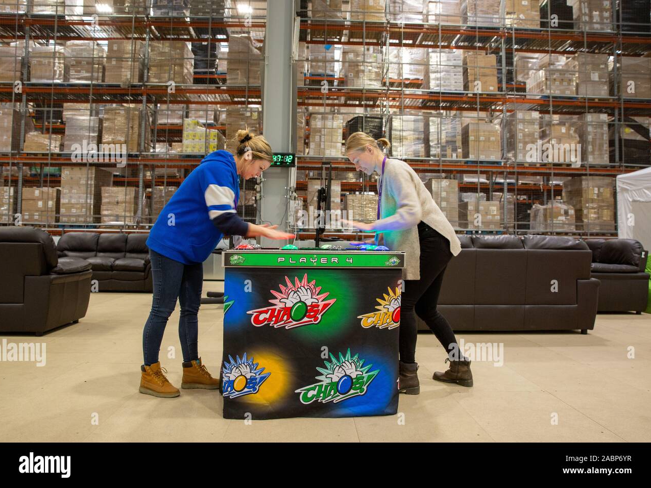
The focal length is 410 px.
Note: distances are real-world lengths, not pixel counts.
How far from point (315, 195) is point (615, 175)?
649 centimetres

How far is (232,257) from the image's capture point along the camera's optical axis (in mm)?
1934

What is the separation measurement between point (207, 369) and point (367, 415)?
51.5 inches

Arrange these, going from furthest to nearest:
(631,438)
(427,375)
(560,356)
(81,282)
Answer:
(81,282)
(560,356)
(427,375)
(631,438)

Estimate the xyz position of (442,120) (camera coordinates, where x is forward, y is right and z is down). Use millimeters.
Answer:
(8416, 2408, -2540)

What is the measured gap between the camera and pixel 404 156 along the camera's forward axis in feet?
27.1

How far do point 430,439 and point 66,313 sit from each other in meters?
3.61

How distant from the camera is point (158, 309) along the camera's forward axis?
7.30ft

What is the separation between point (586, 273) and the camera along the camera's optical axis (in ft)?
13.5

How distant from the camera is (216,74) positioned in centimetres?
878

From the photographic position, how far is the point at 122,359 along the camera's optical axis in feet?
9.98

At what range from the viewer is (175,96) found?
29.3 ft

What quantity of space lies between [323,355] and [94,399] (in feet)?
4.26

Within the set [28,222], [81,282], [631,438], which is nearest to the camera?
[631,438]

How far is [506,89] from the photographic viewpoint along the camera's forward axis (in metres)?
8.78

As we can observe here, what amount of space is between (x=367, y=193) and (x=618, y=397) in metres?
5.80

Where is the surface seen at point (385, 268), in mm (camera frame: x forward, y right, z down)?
(2026, 297, 120)

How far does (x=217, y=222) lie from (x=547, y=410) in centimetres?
197

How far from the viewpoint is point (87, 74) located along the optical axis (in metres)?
8.43

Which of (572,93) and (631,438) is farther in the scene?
(572,93)

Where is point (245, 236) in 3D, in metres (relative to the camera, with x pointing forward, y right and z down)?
(2.09, -0.41, -0.04)

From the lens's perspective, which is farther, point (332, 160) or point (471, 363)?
point (332, 160)

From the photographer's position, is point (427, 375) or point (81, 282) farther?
point (81, 282)
